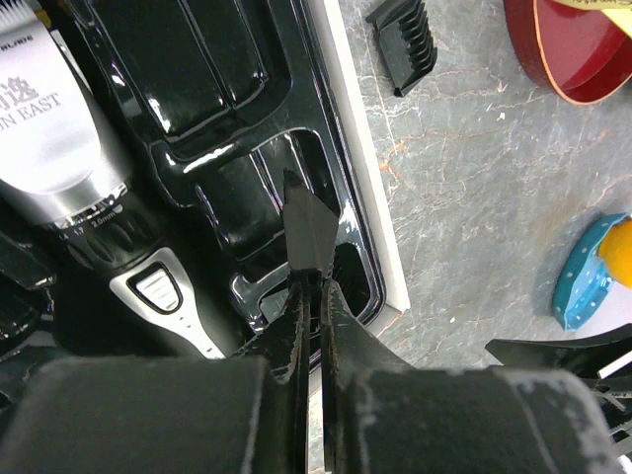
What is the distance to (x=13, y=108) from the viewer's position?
0.105 metres

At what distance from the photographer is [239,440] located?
0.031 metres

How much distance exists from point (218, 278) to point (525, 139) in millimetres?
321

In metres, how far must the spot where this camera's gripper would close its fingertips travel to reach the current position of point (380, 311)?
0.080

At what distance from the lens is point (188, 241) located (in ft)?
0.478

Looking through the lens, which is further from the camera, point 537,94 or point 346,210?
point 537,94

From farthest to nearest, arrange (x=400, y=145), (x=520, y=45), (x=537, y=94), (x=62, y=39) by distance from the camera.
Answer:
(x=537, y=94), (x=520, y=45), (x=400, y=145), (x=62, y=39)

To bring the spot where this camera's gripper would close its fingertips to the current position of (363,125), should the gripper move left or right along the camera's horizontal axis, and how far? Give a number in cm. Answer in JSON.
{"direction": "right", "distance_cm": 1.9}

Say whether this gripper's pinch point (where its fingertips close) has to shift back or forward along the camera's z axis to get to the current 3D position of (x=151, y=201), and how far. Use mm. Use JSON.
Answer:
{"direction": "back", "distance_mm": 18}

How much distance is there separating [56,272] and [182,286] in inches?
1.60

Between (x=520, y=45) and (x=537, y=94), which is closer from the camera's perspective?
(x=520, y=45)

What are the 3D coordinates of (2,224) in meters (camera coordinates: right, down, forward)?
(-0.091, -0.004, 0.109)

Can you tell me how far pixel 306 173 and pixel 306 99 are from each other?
3.1 centimetres

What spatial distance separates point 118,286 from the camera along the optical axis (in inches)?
5.25

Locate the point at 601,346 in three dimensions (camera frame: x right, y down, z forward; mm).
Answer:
(241, 93, 329)

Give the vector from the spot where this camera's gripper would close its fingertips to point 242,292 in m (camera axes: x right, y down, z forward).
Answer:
(-0.032, 0.004, 0.014)

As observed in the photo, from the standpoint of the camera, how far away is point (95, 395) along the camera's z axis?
32 mm

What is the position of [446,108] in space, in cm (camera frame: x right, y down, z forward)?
(8.9, -9.3, 27.3)

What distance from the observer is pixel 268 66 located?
13.8 centimetres

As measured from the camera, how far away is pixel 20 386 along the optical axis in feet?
0.409

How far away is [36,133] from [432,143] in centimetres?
23.7

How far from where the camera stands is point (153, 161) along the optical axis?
125 mm

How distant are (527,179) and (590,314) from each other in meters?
0.396

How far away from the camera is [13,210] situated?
0.112 m

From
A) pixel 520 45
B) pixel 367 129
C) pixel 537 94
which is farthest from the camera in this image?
pixel 537 94

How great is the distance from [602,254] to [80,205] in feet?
2.172

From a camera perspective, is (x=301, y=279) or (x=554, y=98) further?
(x=554, y=98)
